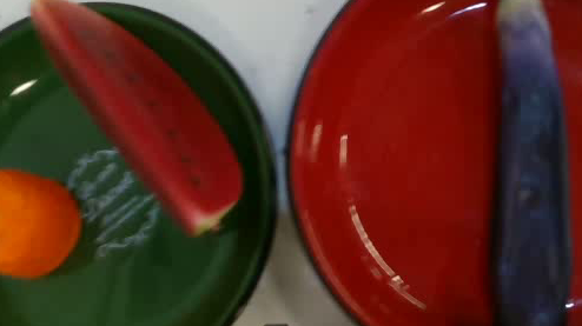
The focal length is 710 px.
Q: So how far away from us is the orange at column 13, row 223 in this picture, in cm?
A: 37.9 centimetres
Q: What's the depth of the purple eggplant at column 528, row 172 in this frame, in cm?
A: 36.9 centimetres
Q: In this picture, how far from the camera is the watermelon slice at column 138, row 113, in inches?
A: 13.6 inches
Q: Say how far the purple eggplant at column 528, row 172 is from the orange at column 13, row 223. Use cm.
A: 27.0 centimetres
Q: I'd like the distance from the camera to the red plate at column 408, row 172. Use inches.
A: 15.9 inches
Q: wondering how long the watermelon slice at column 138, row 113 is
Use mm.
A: 134 millimetres
